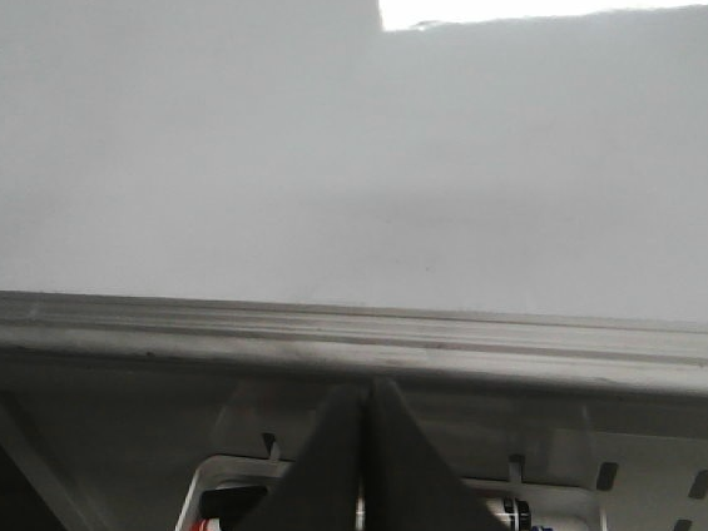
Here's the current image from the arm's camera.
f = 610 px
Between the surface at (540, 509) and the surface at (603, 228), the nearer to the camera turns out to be the surface at (603, 228).
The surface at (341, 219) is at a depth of 0.199m.
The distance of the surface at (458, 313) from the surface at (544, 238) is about 0.035m.
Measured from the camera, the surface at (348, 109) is 0.199m away.
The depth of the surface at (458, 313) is 0.189m.
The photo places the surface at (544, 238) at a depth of 0.187m.
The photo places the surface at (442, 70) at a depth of 0.194m.
